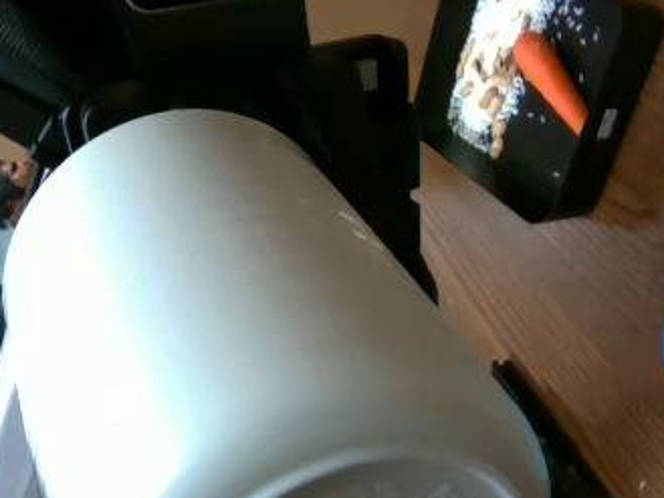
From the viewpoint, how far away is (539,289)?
625 mm

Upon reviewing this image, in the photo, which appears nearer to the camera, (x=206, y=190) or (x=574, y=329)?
(x=206, y=190)

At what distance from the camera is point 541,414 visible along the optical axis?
0.610 m

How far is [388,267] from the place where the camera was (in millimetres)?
97

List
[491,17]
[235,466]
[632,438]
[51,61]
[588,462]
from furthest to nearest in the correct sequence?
1. [491,17]
2. [588,462]
3. [632,438]
4. [51,61]
5. [235,466]

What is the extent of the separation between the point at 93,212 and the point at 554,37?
586mm

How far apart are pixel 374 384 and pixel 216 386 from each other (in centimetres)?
1.6

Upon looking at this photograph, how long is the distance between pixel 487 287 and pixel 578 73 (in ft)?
0.738

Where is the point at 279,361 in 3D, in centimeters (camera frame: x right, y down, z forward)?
(-0.6, 1.2, 6.9)

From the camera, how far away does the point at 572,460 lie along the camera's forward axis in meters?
0.573

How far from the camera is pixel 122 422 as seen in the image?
2.75 inches

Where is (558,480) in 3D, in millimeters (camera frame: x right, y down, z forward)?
(27, 28, 85)

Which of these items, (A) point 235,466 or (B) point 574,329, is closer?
(A) point 235,466

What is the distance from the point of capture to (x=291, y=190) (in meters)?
0.106

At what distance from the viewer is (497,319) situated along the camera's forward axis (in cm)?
68.4

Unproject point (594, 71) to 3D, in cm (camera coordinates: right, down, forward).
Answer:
(20.8, -14.4, 56.5)

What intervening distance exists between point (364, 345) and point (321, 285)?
0.041 ft

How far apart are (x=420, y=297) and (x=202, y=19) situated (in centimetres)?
10.2

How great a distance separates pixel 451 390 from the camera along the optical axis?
0.234ft

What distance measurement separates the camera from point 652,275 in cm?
51.4

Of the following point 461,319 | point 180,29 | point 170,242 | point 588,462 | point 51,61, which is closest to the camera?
point 170,242

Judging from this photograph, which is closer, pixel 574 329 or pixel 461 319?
pixel 574 329
